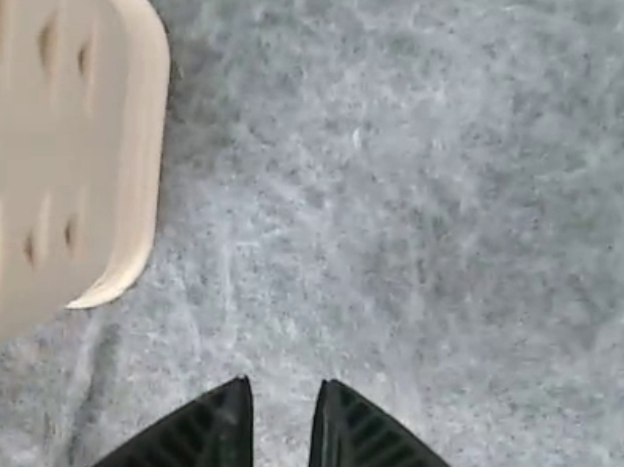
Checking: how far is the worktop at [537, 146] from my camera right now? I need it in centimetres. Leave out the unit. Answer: 16.4
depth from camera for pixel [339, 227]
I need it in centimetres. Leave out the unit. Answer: 16.6
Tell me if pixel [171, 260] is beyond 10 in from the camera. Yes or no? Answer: No
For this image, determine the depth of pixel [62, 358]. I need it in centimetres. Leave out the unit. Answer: 17.0
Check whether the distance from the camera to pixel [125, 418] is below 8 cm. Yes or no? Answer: No
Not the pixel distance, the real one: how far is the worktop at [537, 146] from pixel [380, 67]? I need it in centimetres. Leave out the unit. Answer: 3.9
